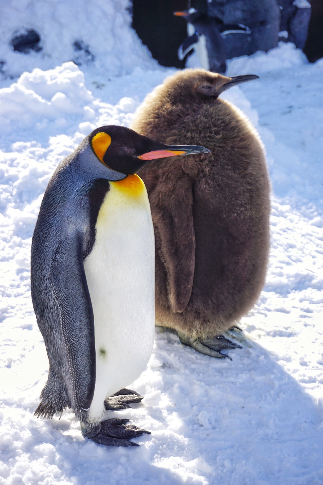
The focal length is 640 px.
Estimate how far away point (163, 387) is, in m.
1.72
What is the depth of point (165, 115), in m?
1.79
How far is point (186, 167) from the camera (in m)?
1.73
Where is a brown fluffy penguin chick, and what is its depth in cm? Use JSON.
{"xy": [205, 208], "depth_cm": 174.4}
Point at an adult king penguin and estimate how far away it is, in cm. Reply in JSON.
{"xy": [96, 279], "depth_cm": 149.1}
